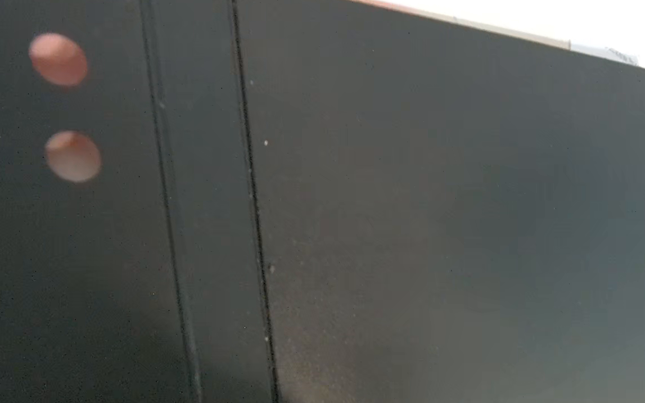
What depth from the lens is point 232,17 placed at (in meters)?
0.091

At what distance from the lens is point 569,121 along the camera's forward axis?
0.530ft

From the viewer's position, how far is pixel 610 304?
16.6cm

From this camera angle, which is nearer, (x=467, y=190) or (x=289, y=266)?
(x=289, y=266)

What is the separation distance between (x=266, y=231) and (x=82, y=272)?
0.037m

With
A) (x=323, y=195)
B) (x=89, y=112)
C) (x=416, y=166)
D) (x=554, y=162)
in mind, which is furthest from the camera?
(x=554, y=162)

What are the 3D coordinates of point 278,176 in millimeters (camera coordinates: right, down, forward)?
(-10, -4, 91)

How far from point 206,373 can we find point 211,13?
0.072 metres

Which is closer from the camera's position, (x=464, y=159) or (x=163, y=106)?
(x=163, y=106)

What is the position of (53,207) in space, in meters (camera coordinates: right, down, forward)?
(-0.049, 0.001, 0.069)

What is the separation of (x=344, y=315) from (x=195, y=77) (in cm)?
6.2

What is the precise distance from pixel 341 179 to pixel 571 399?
5.38 inches

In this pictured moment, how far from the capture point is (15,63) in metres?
0.070

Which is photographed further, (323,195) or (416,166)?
(416,166)

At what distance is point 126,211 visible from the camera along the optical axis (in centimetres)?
7.5

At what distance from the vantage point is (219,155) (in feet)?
0.277

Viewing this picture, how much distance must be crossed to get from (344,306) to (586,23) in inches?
7.03

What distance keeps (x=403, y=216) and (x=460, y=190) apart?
2.7 cm

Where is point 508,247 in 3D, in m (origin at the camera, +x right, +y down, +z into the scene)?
(0.068, 0.016, 0.136)

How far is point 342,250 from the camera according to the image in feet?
0.324

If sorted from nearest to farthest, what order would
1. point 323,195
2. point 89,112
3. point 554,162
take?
point 89,112 < point 323,195 < point 554,162

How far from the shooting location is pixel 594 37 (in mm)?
194

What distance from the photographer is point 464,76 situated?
133mm
